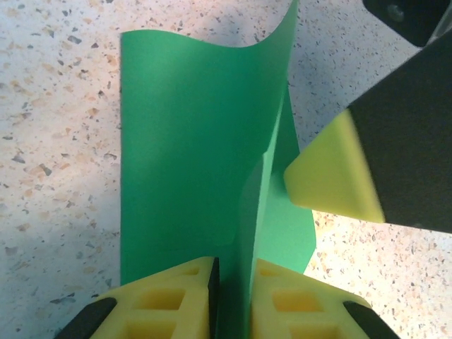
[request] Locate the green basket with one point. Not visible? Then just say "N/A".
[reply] N/A
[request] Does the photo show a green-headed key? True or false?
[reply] false
